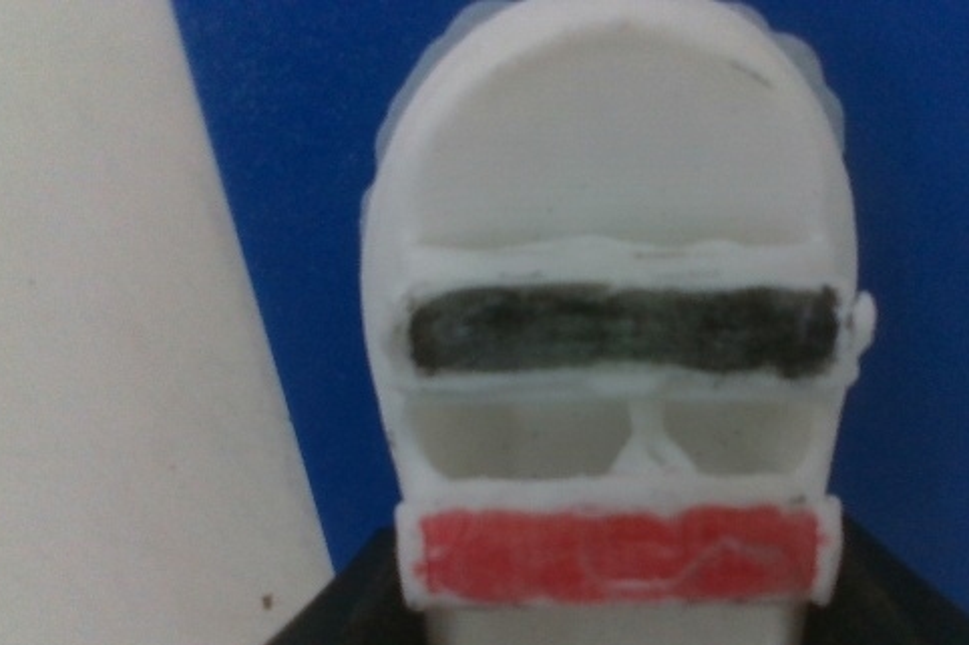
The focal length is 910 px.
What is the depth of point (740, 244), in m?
0.089
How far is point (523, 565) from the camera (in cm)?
8.8
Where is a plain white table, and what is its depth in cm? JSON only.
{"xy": [81, 362], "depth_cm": 12.4}
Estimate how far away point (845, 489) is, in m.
0.140
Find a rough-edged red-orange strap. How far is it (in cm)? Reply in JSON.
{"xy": [616, 553], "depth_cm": 8.7}
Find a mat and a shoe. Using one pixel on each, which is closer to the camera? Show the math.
Mat: pixel (304, 222), depth: about 11.8 cm
Shoe: pixel (616, 302), depth: about 8.7 cm
Depths: 8.7 < 11.8
Closer: shoe
